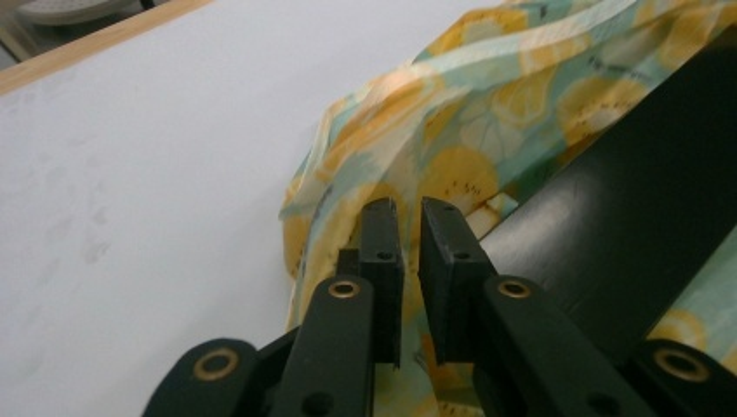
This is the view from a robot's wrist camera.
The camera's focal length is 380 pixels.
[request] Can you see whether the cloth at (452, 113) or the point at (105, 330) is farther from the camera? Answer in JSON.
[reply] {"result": "point at (105, 330)"}
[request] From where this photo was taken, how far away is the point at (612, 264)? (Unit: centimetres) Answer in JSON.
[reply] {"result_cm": 11.0}
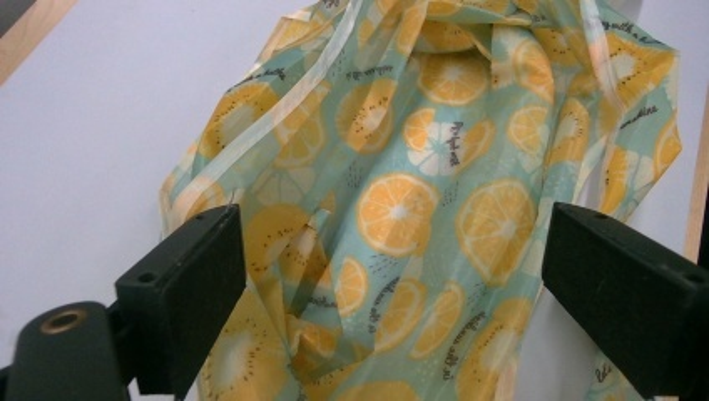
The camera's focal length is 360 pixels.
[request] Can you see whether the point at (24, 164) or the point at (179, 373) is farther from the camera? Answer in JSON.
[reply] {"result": "point at (24, 164)"}
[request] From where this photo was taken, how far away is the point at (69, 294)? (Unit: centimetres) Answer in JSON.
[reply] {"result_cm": 22.8}
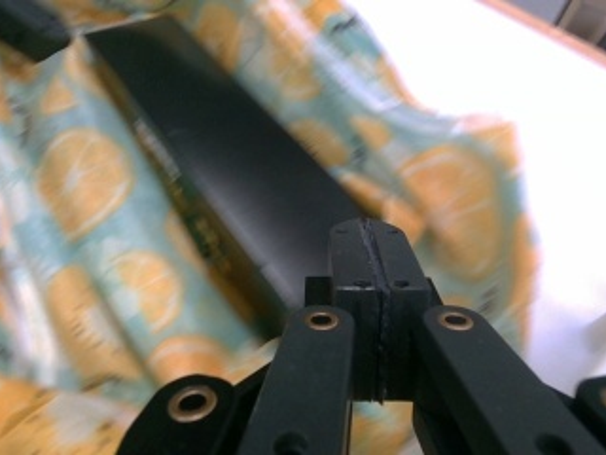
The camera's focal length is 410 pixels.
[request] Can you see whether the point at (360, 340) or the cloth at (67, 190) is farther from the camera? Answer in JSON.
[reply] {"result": "cloth at (67, 190)"}
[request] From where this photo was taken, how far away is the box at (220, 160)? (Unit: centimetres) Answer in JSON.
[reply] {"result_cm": 16.6}
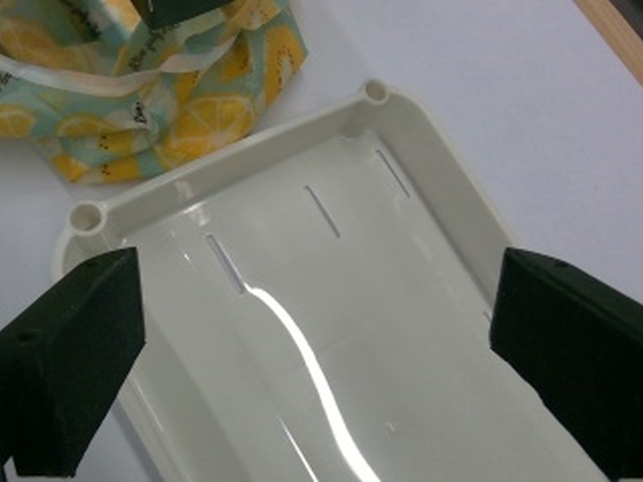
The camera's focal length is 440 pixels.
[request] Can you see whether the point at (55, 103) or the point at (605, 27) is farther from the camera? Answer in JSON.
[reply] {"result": "point at (605, 27)"}
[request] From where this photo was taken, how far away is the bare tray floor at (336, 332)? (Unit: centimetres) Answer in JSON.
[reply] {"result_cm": 23.3}
